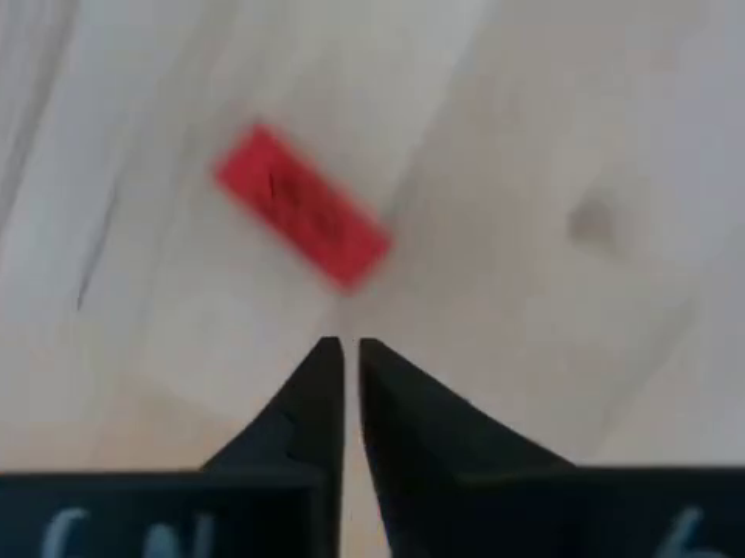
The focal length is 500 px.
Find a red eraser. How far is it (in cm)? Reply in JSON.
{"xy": [277, 185], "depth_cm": 13.5}
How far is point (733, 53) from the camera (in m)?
0.120
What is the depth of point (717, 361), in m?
0.140
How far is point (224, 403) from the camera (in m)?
0.154
